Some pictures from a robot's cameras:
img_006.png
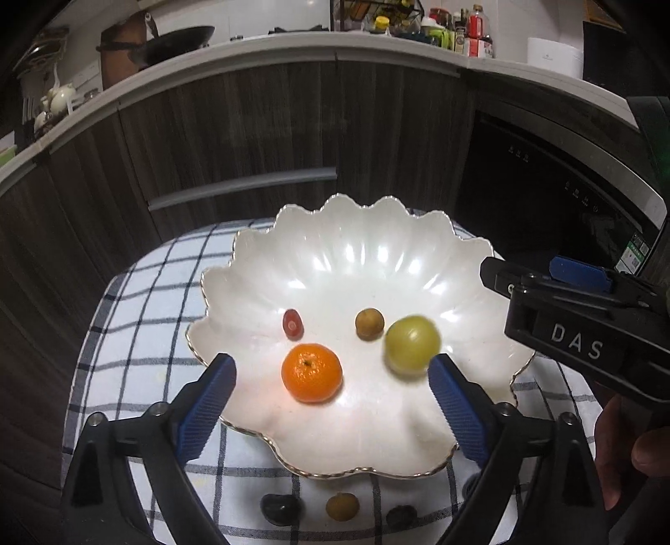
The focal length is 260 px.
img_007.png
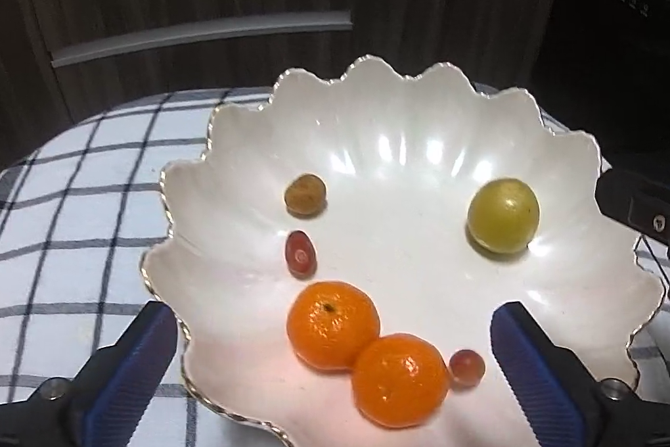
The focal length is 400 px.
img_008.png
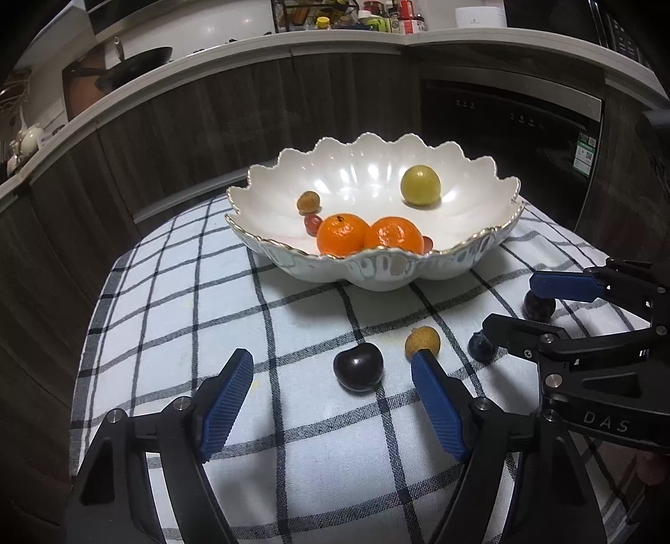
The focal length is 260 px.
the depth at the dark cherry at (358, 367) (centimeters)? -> 13.5 centimeters
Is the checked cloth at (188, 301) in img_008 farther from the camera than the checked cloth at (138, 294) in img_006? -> no
